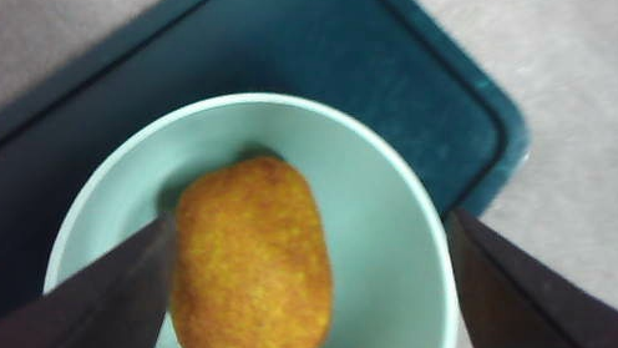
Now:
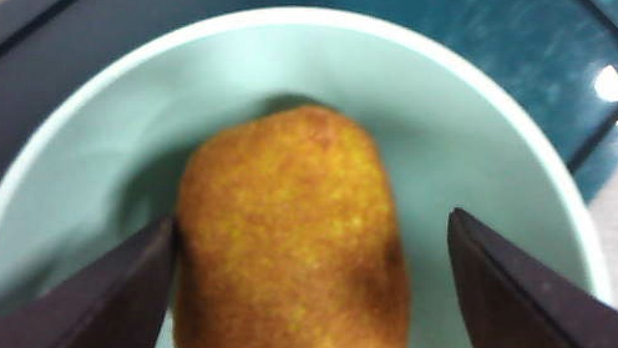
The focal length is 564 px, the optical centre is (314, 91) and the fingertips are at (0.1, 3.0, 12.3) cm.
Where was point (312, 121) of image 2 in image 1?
[265, 167]
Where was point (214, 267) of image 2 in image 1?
[203, 264]
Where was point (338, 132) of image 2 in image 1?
[282, 174]
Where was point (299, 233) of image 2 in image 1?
[258, 239]
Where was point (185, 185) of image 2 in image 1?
[180, 212]
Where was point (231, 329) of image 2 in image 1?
[215, 305]
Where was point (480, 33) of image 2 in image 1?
[392, 106]
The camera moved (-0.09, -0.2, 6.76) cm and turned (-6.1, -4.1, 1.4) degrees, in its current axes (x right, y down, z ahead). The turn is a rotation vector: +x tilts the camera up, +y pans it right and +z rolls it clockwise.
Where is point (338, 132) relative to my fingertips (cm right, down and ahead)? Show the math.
Same point in image 1: (282, 174)
Lens distortion: small, but the shift is too small to rely on once the turn is undone
Depth by eye ~ 12.8 cm
Right of the camera = (x - centre x) * depth / focal length = (338 - 314) * 12.8 / 564 = 0.5 cm
Down from the camera = (y - centre y) * depth / focal length = (132 - 91) * 12.8 / 564 = 0.9 cm
From the fingertips = (right, down, depth) - fingertips = (0.5, 0.9, 12.8) - (0.1, 3.0, 12.3) = (0.4, -2.1, 0.5) cm
Between the fingers? maybe
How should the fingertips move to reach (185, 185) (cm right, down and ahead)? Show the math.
Same point in image 1: (180, 212)
Lens distortion: small
Without the rotation = (180, 212) rotated by (6.1, 4.1, -1.4) degrees = (226, 152)
Disparity in x = 226 - 185 = 41 px
Pixels from centre = 226 - 314 = -88 px
Depth = (focal length * move right - pixels from centre * move ahead) / disparity = (564 * (-0.09) - (-88) * 6.76) / 41 = (-50.76 - (-594.88)) / 41 = 544.12 / 41 = 13.3 cm
Right of the camera = (x - centre x) * depth / focal length = (185 - 314) * 13.3 / 564 = -3.0 cm
Down from the camera = (y - centre y) * depth / focal length = (185 - 91) * 13.3 / 564 = 2.2 cm
From the fingertips = (right, down, depth) - fingertips = (-3.0, 2.2, 13.3) - (0.1, 3.0, 12.3) = (-3.1, -0.8, 1.0) cm
Between the fingers? maybe
